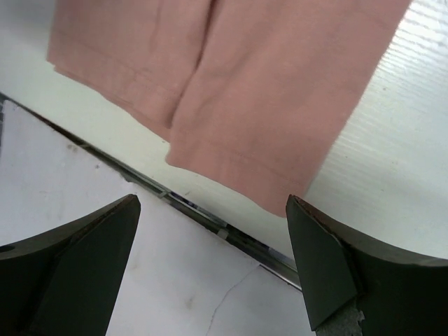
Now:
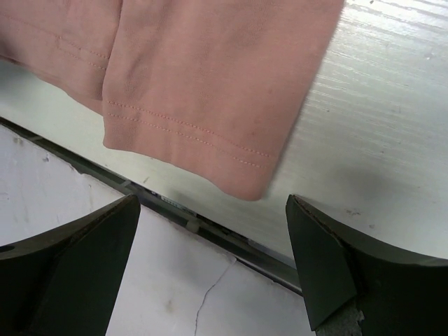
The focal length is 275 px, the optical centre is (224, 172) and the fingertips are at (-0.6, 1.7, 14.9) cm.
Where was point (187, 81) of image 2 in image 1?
[244, 122]
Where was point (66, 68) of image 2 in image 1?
[140, 97]
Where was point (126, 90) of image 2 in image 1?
[192, 122]
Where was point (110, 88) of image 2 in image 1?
[179, 119]
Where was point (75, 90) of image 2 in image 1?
[147, 116]
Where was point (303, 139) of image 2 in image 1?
[325, 175]
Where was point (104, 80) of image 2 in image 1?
[176, 112]
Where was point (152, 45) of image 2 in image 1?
[219, 92]
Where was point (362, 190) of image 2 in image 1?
[364, 216]
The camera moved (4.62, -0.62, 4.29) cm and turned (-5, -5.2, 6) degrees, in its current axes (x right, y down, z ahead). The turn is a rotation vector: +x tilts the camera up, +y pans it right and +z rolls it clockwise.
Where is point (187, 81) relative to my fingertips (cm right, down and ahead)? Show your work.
In image 1: (244, 122)
Lens distortion: small
With the camera's turn undone = (244, 122) rotated by (5, 5.2, -6) degrees = (263, 93)
Disparity in x = 263 - 187 = 76 px
Pixels from centre = 263 - 224 = 39 px
Depth = (focal length * move right - pixels from centre * move ahead) / disparity = (275 * 4.62 - 39 * 4.29) / 76 = (1270.5 - 167.31) / 76 = 1103.19 / 76 = 14.5 cm
Right of the camera = (x - centre x) * depth / focal length = (187 - 224) * 14.5 / 275 = -2.0 cm
Down from the camera = (y - centre y) * depth / focal length = (81 - 172) * 14.5 / 275 = -4.8 cm
From the fingertips = (right, down, depth) - fingertips = (-2.0, -4.8, 14.5) - (-0.6, 1.7, 14.9) = (-1.4, -6.5, -0.4) cm
Would the fingertips close on that exact spot? no
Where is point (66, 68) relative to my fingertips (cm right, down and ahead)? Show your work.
In image 1: (140, 97)
Lens distortion: small
With the camera's turn undone = (140, 97) rotated by (5, 5.2, -6) degrees = (156, 81)
Disparity in x = 156 - 66 = 90 px
Pixels from centre = 156 - 224 = -68 px
Depth = (focal length * move right - pixels from centre * move ahead) / disparity = (275 * 4.62 - (-68) * 4.29) / 90 = (1270.5 - (-291.72)) / 90 = 1562.22 / 90 = 17.4 cm
Right of the camera ~ -10.2 cm
Down from the camera ~ -6.6 cm
From the fingertips = (right, down, depth) - fingertips = (-10.2, -6.6, 17.4) - (-0.6, 1.7, 14.9) = (-9.6, -8.3, 2.5) cm
Would the fingertips close on that exact spot? no
